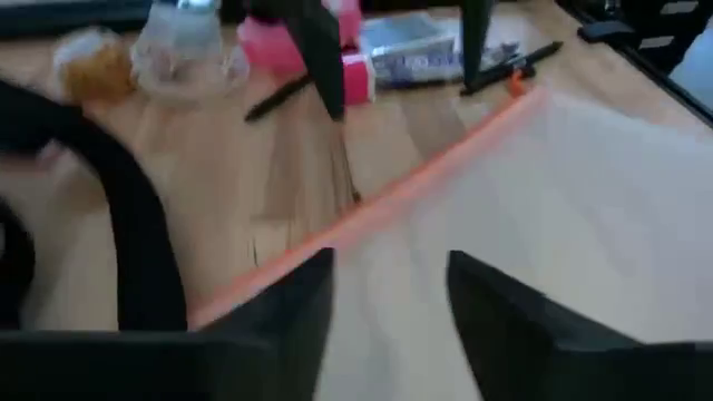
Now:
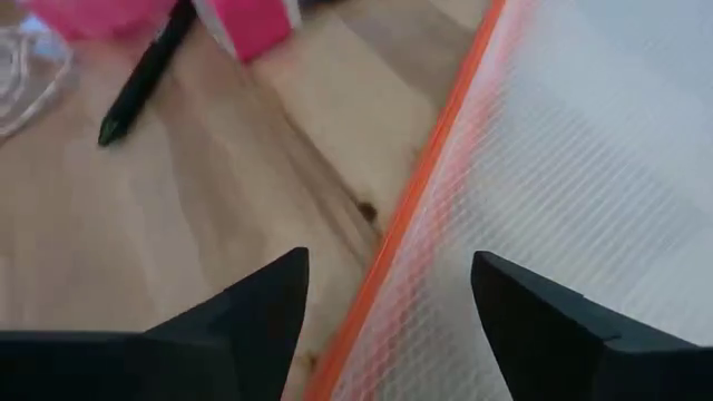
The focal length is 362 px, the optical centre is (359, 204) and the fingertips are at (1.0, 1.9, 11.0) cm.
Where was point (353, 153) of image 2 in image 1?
[366, 169]
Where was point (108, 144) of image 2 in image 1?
[247, 121]
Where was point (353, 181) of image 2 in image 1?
[357, 181]
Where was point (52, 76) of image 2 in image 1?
[236, 79]
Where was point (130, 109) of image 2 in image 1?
[265, 108]
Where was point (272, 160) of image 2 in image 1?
[322, 160]
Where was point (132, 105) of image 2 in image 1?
[267, 106]
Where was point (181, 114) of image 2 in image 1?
[290, 120]
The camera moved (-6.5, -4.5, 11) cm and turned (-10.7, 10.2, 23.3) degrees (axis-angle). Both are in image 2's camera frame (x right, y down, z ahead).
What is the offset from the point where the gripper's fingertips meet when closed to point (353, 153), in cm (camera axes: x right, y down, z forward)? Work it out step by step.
In image 1: (366, 169)
Lens distortion: small
Without the rotation = (366, 169) rotated by (10.7, -10.2, -23.3) degrees = (272, 113)
Parallax in x = 272 − 353 = -81 px
Pixels from centre = 272 − 359 = -87 px
Depth = (focal length × move right − pixels from centre × move ahead) ÷ parallax = (362 × (-6.5) − (-87) × 11) ÷ (-81) = (-2353 − (-957)) ÷ (-81) = -1396 ÷ (-81) = 17.2 cm
Right of the camera = (x − centre x) × depth ÷ focal length = (353 − 359) × 17.2 ÷ 362 = -0.3 cm
Down from the camera = (y − centre y) × depth ÷ focal length = (153 − 204) × 17.2 ÷ 362 = -2.4 cm
From the fingertips = (right, down, depth) − fingertips = (-0.3, -2.4, 17.2) − (1.0, 1.9, 11.0) = (-1.3, -4.3, 6.2) cm
Would the fingertips close on that exact spot? no
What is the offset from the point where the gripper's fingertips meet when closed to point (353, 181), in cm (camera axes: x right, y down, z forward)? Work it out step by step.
In image 1: (357, 181)
Lens distortion: small
Without the rotation = (357, 181) rotated by (10.7, -10.2, -23.3) degrees = (269, 128)
Parallax in x = 269 − 353 = -84 px
Pixels from centre = 269 − 359 = -90 px
Depth = (focal length × move right − pixels from centre × move ahead) ÷ parallax = (362 × (-6.5) − (-90) × 11) ÷ (-84) = (-2353 − (-990)) ÷ (-84) = -1363 ÷ (-84) = 16.2 cm
Right of the camera = (x − centre x) × depth ÷ focal length = (353 − 359) × 16.2 ÷ 362 = -0.3 cm
Down from the camera = (y − centre y) × depth ÷ focal length = (181 − 204) × 16.2 ÷ 362 = -1.0 cm
From the fingertips = (right, down, depth) − fingertips = (-0.3, -1.0, 16.2) − (1.0, 1.9, 11.0) = (-1.3, -2.9, 5.2) cm
Would the fingertips close on that exact spot? no
